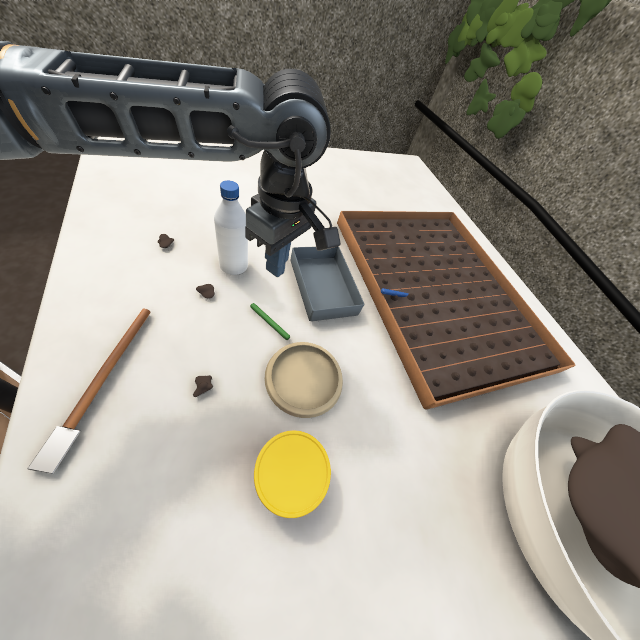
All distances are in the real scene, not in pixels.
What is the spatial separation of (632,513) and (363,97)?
2.868m

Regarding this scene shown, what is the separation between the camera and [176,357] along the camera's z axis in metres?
0.532

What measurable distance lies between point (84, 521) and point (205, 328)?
1.102ft

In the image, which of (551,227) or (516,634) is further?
(551,227)

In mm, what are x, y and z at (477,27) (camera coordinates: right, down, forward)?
(975, -1811, 1719)

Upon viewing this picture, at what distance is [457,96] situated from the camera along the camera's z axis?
208.4 cm

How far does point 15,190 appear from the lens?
1.623 m

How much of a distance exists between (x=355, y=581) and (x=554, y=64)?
241.4 centimetres

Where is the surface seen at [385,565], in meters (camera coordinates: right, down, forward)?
(0.100, 0.376, 0.425)

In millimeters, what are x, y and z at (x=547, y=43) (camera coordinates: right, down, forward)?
(1249, -1518, 1524)

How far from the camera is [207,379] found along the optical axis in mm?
508

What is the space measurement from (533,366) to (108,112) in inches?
34.96

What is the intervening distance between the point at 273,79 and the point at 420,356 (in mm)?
545

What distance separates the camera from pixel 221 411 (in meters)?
0.496

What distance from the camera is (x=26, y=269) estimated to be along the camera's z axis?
136.7 cm

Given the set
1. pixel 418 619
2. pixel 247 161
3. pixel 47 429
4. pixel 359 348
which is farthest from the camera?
pixel 247 161

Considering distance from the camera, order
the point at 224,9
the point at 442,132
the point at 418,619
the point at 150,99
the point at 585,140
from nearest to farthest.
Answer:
the point at 150,99 < the point at 418,619 < the point at 585,140 < the point at 224,9 < the point at 442,132

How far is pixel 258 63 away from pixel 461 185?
5.634ft

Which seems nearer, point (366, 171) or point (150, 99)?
point (150, 99)

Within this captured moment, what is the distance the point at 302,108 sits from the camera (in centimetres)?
25.6

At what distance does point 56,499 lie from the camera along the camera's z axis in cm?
38.6

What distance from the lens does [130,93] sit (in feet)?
0.767

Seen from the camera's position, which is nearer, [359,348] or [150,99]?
[150,99]
